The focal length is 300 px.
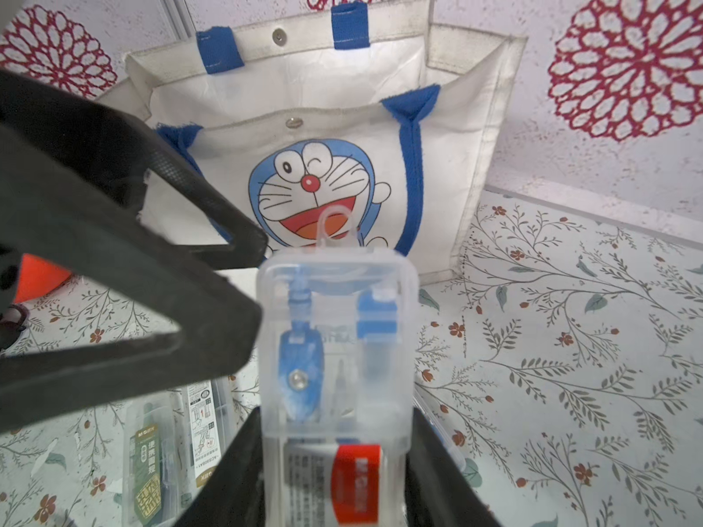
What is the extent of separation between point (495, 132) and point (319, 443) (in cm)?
26.5

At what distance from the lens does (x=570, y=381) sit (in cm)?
30.0

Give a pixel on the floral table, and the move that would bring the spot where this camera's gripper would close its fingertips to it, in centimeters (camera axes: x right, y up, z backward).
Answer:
[602,365], offset (25.1, -4.5, -21.1)

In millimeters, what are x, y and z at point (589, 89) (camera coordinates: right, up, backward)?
(285, 196, -367)

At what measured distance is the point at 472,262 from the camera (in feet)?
1.277

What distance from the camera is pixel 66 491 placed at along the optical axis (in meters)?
0.265

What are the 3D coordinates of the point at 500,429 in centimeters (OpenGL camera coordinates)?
(13.5, -14.1, -27.9)

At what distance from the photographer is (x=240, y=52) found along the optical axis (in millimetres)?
301

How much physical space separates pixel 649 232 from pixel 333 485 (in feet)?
1.733

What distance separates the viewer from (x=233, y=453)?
0.066 m

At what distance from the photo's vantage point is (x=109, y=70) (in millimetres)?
536

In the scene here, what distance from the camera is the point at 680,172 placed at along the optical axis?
14.97 inches

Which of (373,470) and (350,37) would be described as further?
(350,37)

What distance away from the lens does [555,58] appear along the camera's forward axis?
362 mm

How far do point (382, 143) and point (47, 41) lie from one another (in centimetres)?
64.0

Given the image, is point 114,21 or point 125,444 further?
point 114,21

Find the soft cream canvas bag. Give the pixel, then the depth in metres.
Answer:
(328, 114), 0.196 metres

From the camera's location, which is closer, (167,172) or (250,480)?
(250,480)
